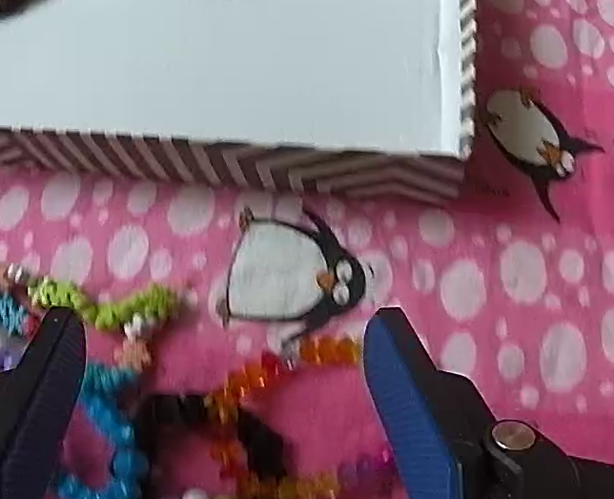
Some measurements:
| lens-to-point (x=141, y=123) distance | 25.0 centimetres |
| camera depth of point (x=182, y=171) | 22.1 centimetres |
| true distance point (x=583, y=54) to point (x=141, y=123) | 20.8 centimetres |
| distance between point (x=164, y=183) and point (x=182, y=171) | 1.8 centimetres |
| which nearer point (x=390, y=15) vs point (x=509, y=379) | Point (x=509, y=379) |
| point (x=583, y=54) depth estimate | 24.3 centimetres |
| estimated 3D distance, point (x=544, y=377) to point (x=390, y=15) | 17.3 centimetres |
